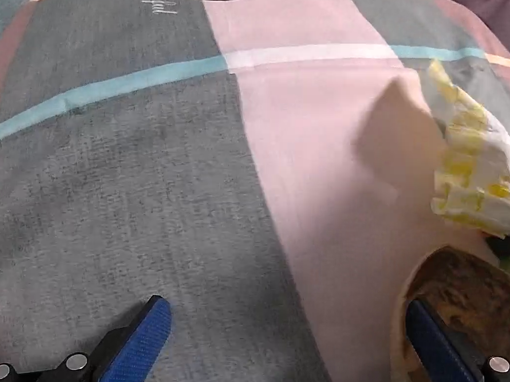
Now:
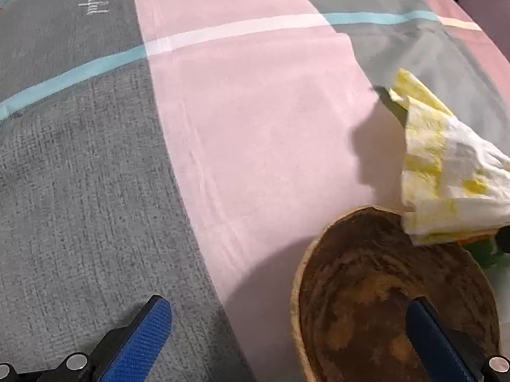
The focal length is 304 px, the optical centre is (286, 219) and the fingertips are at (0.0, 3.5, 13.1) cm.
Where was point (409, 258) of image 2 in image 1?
[468, 289]
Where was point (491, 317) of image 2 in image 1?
out of view
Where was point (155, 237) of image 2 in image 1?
[247, 262]
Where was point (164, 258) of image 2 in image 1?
[257, 283]
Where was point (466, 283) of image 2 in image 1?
out of view
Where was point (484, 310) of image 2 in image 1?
out of view
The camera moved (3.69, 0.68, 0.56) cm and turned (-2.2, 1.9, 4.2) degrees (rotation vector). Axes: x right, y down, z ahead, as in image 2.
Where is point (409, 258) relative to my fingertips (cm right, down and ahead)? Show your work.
Same point in image 1: (468, 289)
Lens distortion: too large to triangulate
Estimated depth ~ 13.7 cm
Right of the camera ~ 5.9 cm
Down from the camera ~ 1.9 cm
Offset = (right, down, depth) - fingertips = (5.9, 1.9, 13.7) - (0.0, 3.5, 13.1) = (5.9, -1.6, 0.6) cm
Between the fingers? no
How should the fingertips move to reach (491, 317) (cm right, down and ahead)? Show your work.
Same point in image 1: out of view, so can't triangulate
Estimated depth ~ 11.3 cm
Right of the camera ~ 9.6 cm
Down from the camera ~ 4.6 cm
Offset = (right, down, depth) - fingertips = (9.6, 4.6, 11.3) - (0.0, 3.5, 13.1) = (9.6, 1.1, -1.8) cm
Between the fingers? no
